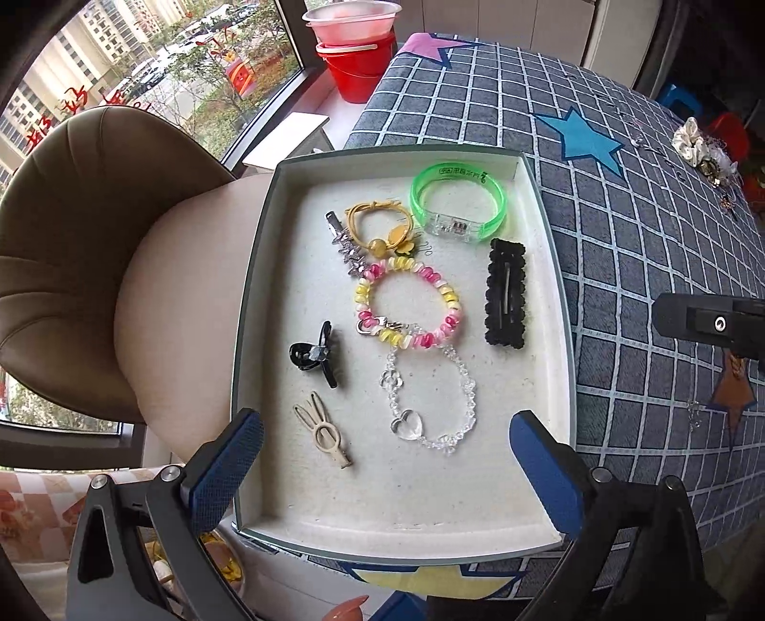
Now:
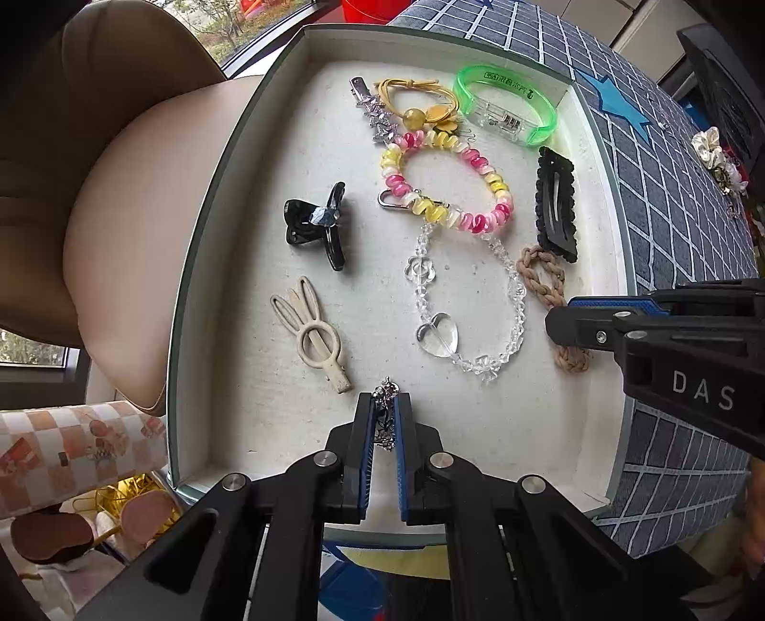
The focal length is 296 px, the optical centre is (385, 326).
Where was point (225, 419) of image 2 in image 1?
[271, 485]
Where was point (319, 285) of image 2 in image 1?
[323, 396]
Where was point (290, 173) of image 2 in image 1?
[292, 312]
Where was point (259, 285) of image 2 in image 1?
[284, 397]
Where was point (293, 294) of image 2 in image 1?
[307, 403]
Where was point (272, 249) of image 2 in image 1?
[289, 371]
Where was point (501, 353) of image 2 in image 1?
[458, 432]
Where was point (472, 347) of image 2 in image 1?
[434, 430]
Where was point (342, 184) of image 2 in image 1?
[328, 323]
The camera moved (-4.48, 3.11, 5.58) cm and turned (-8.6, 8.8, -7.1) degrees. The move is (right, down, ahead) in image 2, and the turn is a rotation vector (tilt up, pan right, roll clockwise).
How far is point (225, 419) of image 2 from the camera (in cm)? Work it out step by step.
In image 1: (271, 485)
Lens distortion: too large to triangulate
Estimated depth ≈ 12.6 cm
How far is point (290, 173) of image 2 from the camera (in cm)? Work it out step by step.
In image 1: (292, 312)
Lens distortion: too large to triangulate
Estimated depth ≈ 14.1 cm
